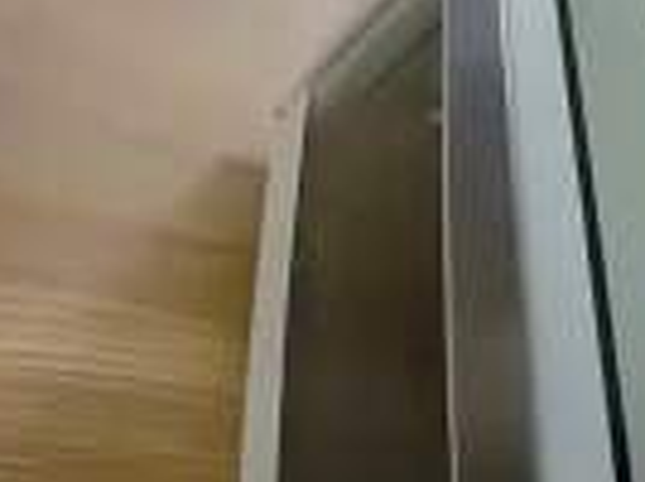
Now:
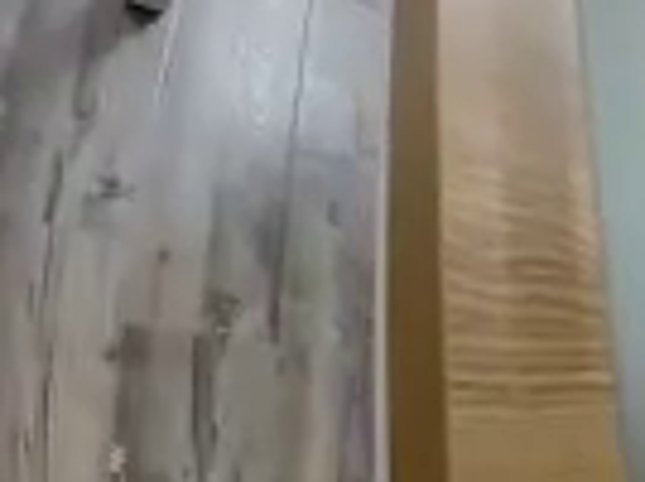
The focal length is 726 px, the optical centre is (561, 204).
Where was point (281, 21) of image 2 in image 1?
hidden
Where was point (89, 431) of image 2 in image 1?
out of view
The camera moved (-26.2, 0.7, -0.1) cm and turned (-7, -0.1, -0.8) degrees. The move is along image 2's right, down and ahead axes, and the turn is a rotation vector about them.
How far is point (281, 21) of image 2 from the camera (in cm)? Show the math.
In image 1: hidden, so can't triangulate
Estimated depth ≈ 105.2 cm
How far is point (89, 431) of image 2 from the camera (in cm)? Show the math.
In image 1: out of view, so can't triangulate
Estimated depth ≈ 71.1 cm
